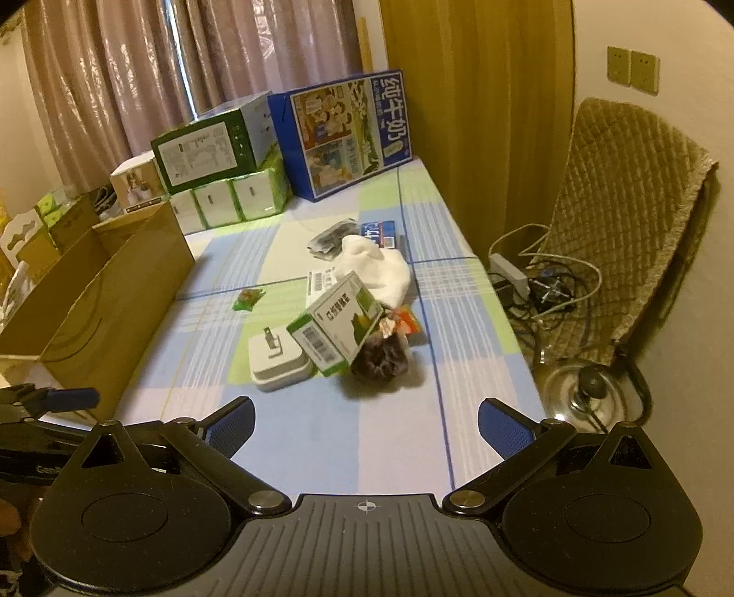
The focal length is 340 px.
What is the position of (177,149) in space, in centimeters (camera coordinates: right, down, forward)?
(-35.7, -31.9, 52.1)

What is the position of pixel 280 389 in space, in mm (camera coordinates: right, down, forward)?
(-87, 73, 339)

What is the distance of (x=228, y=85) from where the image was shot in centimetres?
122.5

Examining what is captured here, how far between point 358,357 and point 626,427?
25.7 centimetres

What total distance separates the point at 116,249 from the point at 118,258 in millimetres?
236

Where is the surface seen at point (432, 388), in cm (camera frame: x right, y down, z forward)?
(6.3, 6.7, 31.5)

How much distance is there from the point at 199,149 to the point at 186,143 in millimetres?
29

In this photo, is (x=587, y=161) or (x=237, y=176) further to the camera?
(x=587, y=161)

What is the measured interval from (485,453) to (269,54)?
5.354ft

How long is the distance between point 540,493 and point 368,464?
233 millimetres

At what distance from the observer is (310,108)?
0.532 meters

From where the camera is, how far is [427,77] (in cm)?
64.7

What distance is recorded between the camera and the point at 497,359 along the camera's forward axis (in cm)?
32.6

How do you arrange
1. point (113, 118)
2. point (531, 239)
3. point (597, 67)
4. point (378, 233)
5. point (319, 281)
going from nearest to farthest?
1. point (319, 281)
2. point (378, 233)
3. point (597, 67)
4. point (531, 239)
5. point (113, 118)

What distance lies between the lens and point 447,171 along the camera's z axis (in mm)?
816

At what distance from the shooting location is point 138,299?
399 mm

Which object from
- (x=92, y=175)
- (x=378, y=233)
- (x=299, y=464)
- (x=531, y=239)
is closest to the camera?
(x=299, y=464)

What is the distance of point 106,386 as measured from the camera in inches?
12.81

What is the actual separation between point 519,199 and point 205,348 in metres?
0.895

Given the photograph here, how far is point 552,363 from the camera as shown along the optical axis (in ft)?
1.626

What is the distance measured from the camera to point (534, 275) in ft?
2.936

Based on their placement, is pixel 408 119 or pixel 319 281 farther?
pixel 408 119
